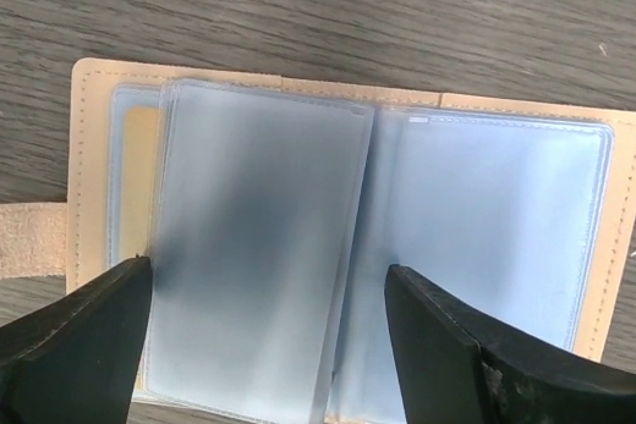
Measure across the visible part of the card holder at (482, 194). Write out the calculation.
Real span ≈ 6.8 cm
Opposite edges: (353, 255), (583, 291)
Apparent span = √((583 - 353)² + (291 - 255)²) = 233 px
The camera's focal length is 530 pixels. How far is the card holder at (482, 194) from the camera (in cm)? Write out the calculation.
Depth = focal length · real span / apparent span = 530 · 6.8 / 233 = 15.5 cm
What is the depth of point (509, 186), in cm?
14.4
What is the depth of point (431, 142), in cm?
14.3
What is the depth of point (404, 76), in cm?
14.5
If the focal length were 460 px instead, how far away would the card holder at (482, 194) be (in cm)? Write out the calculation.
Depth = focal length · real span / apparent span = 460 · 6.8 / 233 = 13.4 cm
